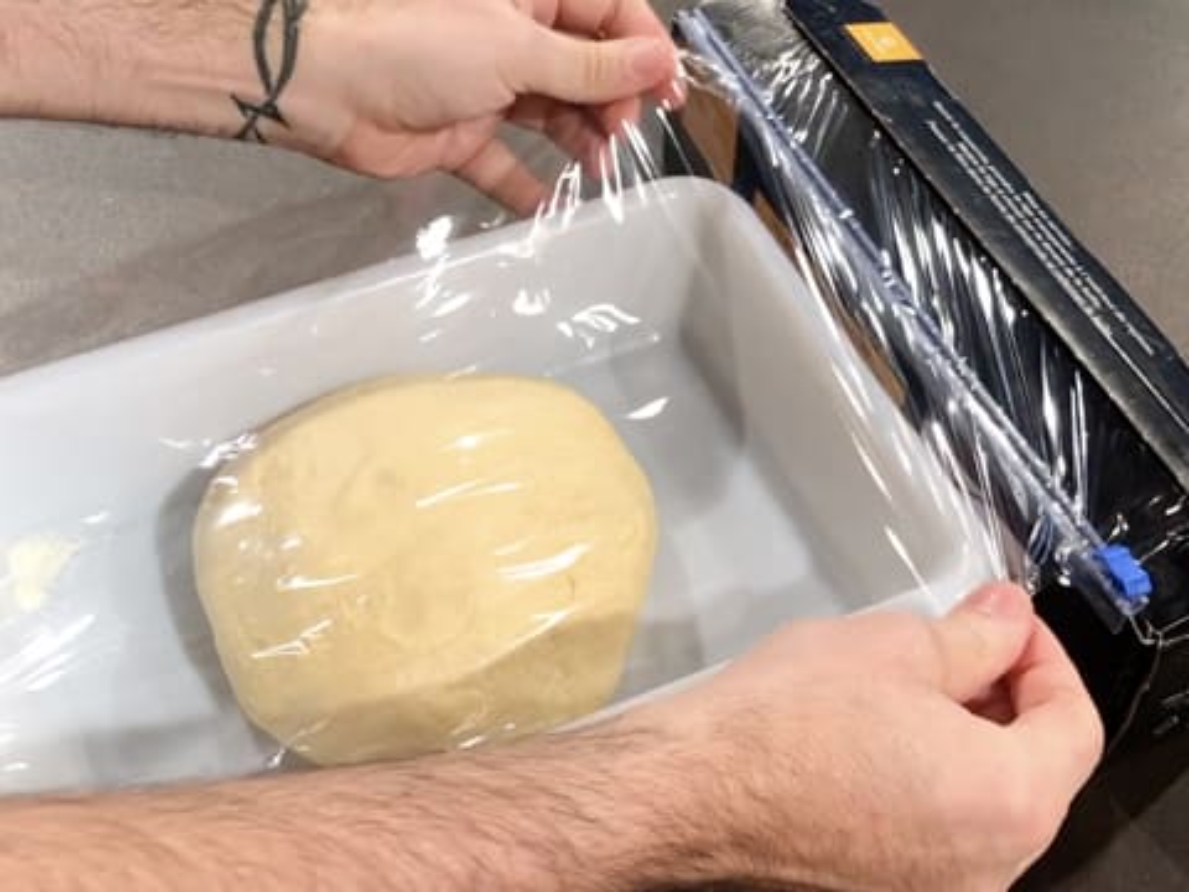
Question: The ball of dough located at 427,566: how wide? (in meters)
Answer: 0.184 m

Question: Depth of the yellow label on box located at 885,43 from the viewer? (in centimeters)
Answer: 92.7 cm

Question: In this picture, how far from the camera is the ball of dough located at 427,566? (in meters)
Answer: 0.804 m

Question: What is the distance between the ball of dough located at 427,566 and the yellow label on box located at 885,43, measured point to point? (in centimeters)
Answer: 33.3 cm

